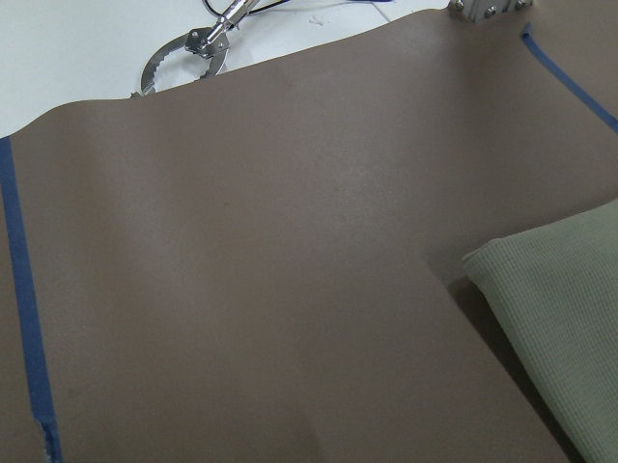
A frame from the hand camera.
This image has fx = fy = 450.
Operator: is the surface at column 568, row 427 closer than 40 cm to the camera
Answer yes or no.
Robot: yes
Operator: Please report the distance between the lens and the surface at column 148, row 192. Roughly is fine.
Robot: around 29 cm
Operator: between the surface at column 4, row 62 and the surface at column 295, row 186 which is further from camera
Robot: the surface at column 4, row 62
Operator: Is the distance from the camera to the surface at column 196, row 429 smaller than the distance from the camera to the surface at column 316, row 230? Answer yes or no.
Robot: yes
